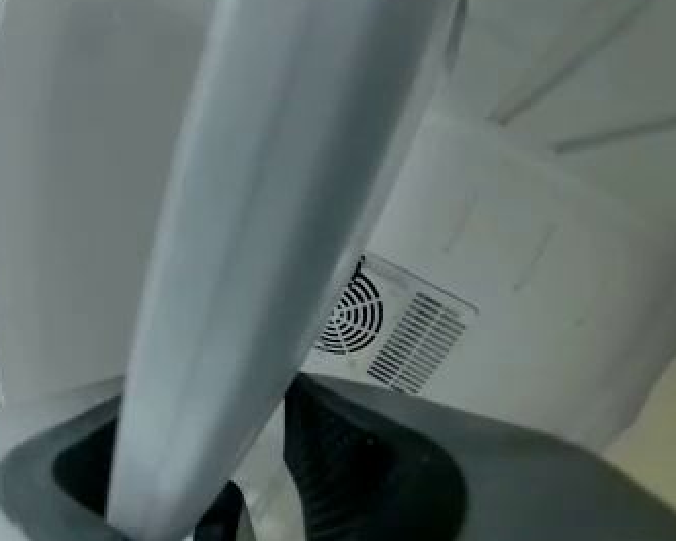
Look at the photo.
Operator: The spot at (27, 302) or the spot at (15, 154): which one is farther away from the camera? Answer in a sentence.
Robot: I'd go with the spot at (27, 302).
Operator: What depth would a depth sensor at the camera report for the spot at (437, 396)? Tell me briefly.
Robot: 10.4 in, roughly.
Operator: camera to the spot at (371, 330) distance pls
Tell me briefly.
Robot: Maybe 10.2 in.
